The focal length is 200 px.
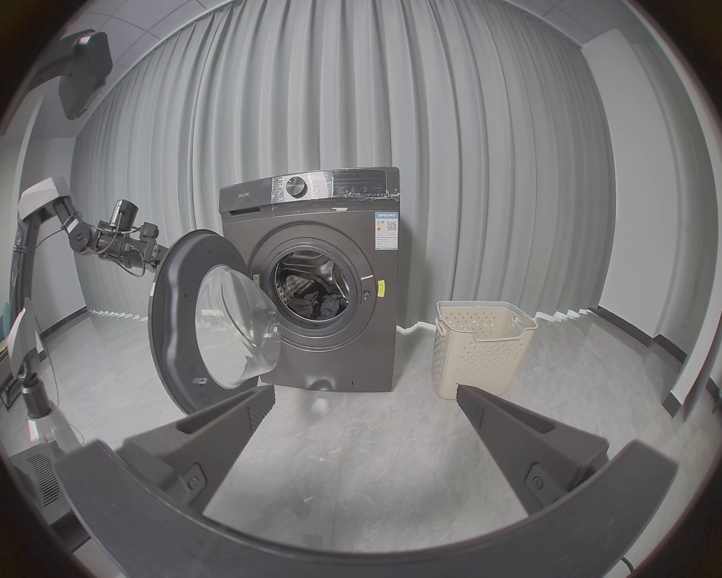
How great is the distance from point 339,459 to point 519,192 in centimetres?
163.2

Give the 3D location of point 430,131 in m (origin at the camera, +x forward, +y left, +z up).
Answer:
(0.877, -0.393, 0.884)

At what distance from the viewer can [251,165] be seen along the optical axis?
0.954 metres

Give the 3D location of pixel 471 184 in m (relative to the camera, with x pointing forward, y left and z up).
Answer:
(0.958, -0.644, 0.609)

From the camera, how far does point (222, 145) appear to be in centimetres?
88.1

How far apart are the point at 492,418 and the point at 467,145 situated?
51.75 inches

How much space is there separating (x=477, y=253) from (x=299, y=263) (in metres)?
1.028

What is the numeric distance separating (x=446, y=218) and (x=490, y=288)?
0.571 metres

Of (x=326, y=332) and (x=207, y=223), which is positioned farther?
(x=207, y=223)

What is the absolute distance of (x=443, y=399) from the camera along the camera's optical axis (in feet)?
2.342

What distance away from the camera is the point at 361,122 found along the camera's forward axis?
857 millimetres

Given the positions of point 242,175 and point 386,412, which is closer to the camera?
point 386,412

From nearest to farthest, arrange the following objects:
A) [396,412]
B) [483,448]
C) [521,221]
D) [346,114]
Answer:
[483,448] < [396,412] < [346,114] < [521,221]

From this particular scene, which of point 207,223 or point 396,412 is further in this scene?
point 207,223

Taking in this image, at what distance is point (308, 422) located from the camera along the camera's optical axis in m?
0.642

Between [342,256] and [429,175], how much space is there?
0.815 metres

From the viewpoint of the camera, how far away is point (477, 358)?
61.9cm

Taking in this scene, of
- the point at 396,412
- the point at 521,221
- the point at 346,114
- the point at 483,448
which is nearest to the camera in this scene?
the point at 483,448

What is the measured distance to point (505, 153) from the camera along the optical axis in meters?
0.856

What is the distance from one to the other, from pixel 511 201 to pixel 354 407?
4.671ft

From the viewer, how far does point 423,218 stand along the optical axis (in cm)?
107.3

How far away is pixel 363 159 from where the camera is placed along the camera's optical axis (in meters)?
0.935

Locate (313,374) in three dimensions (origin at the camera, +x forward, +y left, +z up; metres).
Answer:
(0.750, 0.195, -0.349)
